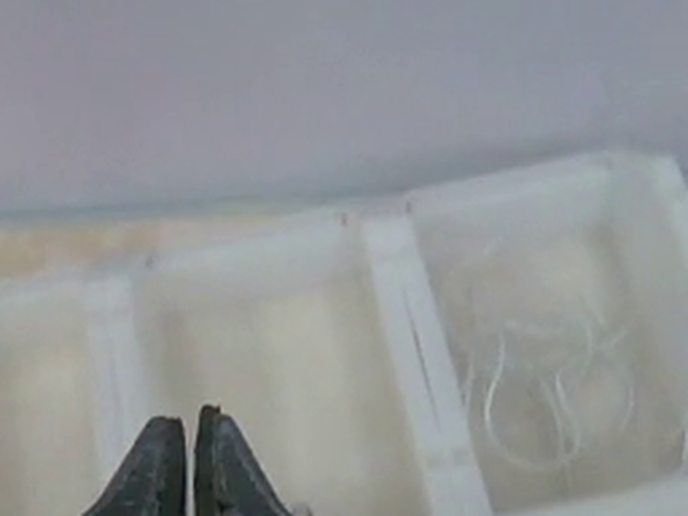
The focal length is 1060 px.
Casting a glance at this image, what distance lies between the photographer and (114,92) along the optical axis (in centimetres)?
48.1

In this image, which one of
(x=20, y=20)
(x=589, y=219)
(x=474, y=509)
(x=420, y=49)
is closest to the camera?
(x=474, y=509)

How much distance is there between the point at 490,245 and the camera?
0.515 m

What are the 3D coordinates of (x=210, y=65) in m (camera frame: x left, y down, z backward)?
(0.060, -0.085, -0.467)

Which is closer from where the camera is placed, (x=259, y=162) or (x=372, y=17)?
(x=372, y=17)

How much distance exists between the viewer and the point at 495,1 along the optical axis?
1.448 ft

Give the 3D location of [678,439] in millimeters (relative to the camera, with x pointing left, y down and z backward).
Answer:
(-143, 79, -471)

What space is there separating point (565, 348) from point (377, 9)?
17.7 cm

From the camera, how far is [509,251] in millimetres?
520

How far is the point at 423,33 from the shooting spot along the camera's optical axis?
1.499 ft

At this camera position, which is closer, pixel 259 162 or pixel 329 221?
pixel 329 221

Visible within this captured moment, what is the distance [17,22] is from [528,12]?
0.213 metres

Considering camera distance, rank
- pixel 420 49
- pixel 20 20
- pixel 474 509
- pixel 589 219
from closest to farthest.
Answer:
pixel 474 509, pixel 20 20, pixel 420 49, pixel 589 219

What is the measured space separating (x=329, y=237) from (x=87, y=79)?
0.432 ft

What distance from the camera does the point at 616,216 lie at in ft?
1.651

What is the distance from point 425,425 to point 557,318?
0.412 feet

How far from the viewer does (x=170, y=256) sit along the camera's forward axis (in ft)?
1.576

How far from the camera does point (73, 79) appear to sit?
18.57 inches

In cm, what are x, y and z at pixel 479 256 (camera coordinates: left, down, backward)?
(-6.4, 0.0, -51.9)

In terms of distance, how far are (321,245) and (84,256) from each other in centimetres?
13.3

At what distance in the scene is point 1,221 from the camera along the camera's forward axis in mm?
554

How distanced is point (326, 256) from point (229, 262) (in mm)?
46

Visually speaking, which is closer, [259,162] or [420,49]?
[420,49]
